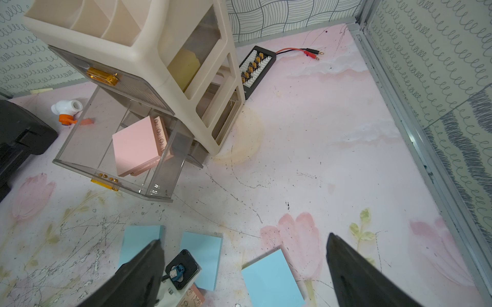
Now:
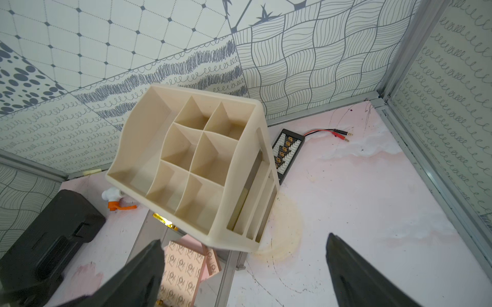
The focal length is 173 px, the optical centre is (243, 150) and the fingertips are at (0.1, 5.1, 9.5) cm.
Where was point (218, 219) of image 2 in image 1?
[146, 31]
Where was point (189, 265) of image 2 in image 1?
[135, 134]
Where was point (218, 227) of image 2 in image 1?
[146, 41]
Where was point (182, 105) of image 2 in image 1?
out of view
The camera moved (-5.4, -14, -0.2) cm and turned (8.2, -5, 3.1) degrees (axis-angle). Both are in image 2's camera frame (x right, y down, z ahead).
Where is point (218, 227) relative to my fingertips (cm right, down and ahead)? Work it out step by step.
In image 1: (146, 41)
Lens distortion: small, but non-square pixels can throw off triangulation
Depth by eye ≈ 17.8 cm
Right of the camera ≈ -2.6 cm
Down from the camera ≈ 7.5 cm
From the fingertips = (right, down, depth) - fingertips = (-2.6, 7.5, 17.8) - (0.1, 5.1, 9.5) = (-2.7, 2.4, 8.3) cm
Would closing now pinch that exact spot? no
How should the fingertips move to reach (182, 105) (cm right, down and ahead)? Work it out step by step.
In image 1: out of view, so can't triangulate
Depth by eye ≈ 28.9 cm
Right of the camera ≈ -10.2 cm
Down from the camera ≈ -7.0 cm
From the fingertips = (right, down, depth) - fingertips = (-10.2, -7.0, 28.9) - (0.1, 5.1, 9.5) = (-10.3, -12.1, 19.4) cm
Would closing now pinch that exact spot? no
